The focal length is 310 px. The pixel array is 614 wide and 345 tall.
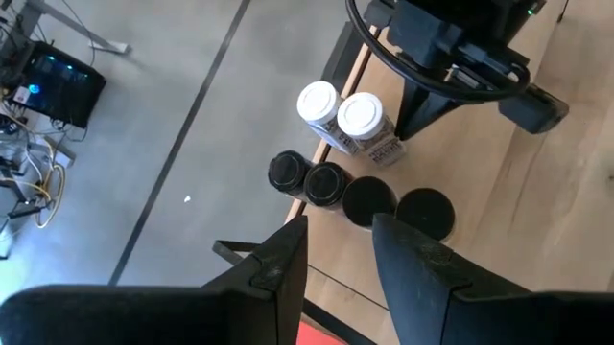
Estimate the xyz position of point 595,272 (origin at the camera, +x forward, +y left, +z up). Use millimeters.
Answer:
(300, -279, -95)

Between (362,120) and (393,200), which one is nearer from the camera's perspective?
(393,200)

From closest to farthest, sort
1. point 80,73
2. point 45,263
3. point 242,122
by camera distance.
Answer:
point 242,122 < point 45,263 < point 80,73

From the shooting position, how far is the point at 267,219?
56.87 inches

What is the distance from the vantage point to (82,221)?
83.64 inches

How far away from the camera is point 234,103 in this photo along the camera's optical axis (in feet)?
5.760

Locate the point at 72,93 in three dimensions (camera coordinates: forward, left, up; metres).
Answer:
(2.364, 1.822, 0.630)

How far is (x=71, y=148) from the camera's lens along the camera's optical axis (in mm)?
2476

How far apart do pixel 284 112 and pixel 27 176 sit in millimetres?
2537

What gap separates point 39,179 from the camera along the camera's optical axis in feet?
8.298

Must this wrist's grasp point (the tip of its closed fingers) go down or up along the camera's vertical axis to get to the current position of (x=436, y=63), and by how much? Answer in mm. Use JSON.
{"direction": "up", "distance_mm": 99}

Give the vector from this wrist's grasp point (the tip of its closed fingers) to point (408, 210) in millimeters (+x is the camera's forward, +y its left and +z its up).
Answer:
(136, -68, -9)

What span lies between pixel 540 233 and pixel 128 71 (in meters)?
2.807

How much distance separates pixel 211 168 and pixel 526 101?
163.9cm

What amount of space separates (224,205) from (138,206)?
0.689m

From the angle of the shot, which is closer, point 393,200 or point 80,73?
point 393,200

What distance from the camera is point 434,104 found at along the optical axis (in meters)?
0.268

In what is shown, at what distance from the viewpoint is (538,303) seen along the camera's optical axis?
38 millimetres

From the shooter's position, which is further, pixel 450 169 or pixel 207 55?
pixel 207 55

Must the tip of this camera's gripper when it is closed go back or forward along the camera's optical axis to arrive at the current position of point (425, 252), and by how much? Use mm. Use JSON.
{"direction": "back", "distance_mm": 35}

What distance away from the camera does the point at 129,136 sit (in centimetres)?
214.1

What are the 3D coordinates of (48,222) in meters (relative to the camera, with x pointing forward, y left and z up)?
(2.322, 1.971, -0.361)

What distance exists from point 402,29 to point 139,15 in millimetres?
3052

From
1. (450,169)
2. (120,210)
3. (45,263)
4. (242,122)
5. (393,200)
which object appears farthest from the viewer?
(45,263)

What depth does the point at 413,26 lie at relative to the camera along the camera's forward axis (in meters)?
0.211

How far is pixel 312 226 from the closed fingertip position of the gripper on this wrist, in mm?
295

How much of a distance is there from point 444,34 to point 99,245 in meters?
2.341
